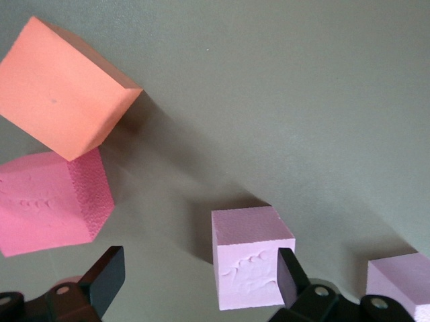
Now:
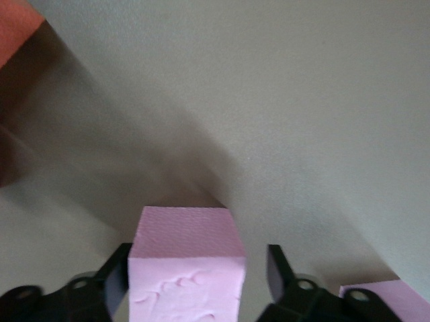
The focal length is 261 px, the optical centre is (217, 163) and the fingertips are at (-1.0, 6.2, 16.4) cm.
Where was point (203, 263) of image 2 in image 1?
[265, 245]
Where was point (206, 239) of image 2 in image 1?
[264, 229]
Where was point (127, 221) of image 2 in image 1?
[200, 224]
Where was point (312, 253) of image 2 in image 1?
[343, 235]
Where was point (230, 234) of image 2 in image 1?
[281, 224]
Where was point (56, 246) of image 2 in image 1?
[152, 244]
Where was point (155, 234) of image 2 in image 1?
[227, 229]
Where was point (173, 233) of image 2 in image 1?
[239, 227]
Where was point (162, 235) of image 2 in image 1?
[232, 229]
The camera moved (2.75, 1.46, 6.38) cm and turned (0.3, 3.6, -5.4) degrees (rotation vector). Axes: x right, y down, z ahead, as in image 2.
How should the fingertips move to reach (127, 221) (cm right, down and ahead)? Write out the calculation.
Match in image 1: (200, 224)
Lens distortion: small
Without the rotation = (200, 224) rotated by (-0.3, -3.6, 5.4) degrees = (178, 223)
Shift in x = 178 - 127 = 51 px
Pixels from centre = 178 - 217 = -39 px
Depth = (focal length × move right - pixels from centre × move ahead) / shift = (261 × 2.75 - (-39) × 6.38) / 51 = (717.75 - (-248.82)) / 51 = 966.57 / 51 = 19.0 cm
Right of the camera = (x - centre x) × depth / focal length = (127 - 217) × 19.0 / 261 = -6.6 cm
Down from the camera = (y - centre y) × depth / focal length = (221 - 163) × 19.0 / 261 = 4.2 cm
Offset = (right, down, depth) - fingertips = (-6.6, 4.2, 19.0) - (-1.0, 6.2, 16.4) = (-5.6, -2.0, 2.6) cm
Would the fingertips close on that exact spot? no
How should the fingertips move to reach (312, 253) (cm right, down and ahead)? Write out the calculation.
Match in image 1: (343, 235)
Lens distortion: small
Without the rotation = (343, 235) rotated by (-0.3, -3.6, 5.4) degrees = (316, 245)
Shift in y = 245 - 253 = -8 px, too small to triangulate
Depth ≈ 21.2 cm
Right of the camera = (x - centre x) × depth / focal length = (312 - 217) × 21.2 / 261 = 7.7 cm
Down from the camera = (y - centre y) × depth / focal length = (253 - 163) × 21.2 / 261 = 7.3 cm
Offset = (right, down, depth) - fingertips = (7.7, 7.3, 21.2) - (-1.0, 6.2, 16.4) = (8.7, 1.1, 4.8) cm
Would the fingertips close on that exact spot? no
